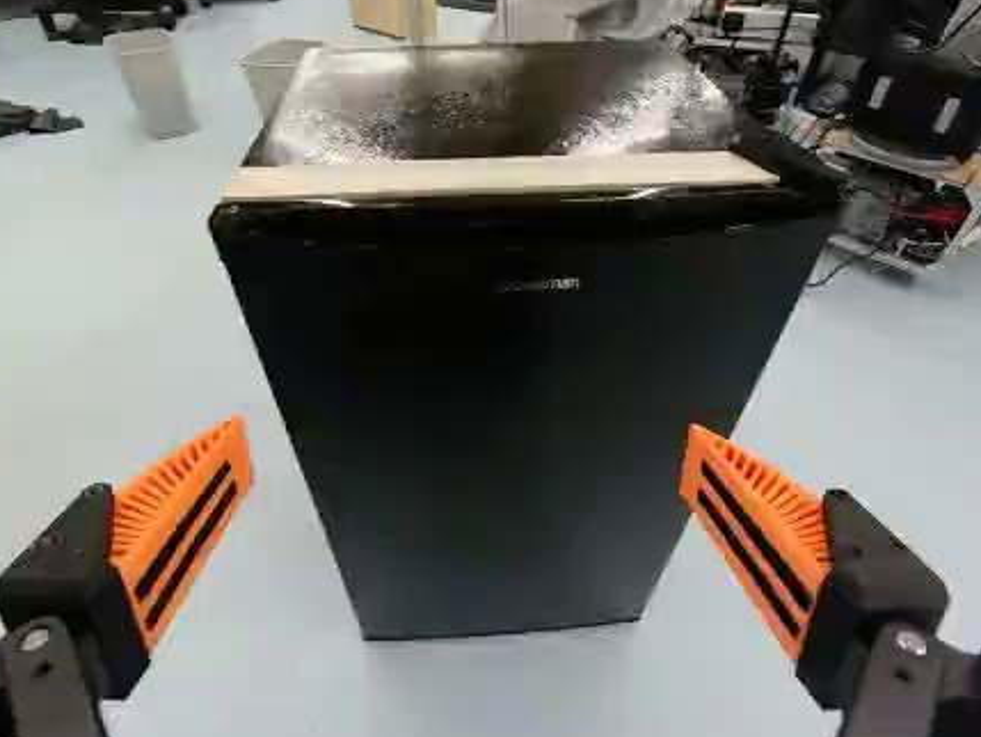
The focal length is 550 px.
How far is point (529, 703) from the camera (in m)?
0.859
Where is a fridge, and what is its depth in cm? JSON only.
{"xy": [508, 410], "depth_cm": 54.3}
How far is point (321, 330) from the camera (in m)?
0.464
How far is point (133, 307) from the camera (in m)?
1.601
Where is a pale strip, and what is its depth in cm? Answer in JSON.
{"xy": [499, 175], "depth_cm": 44.1}
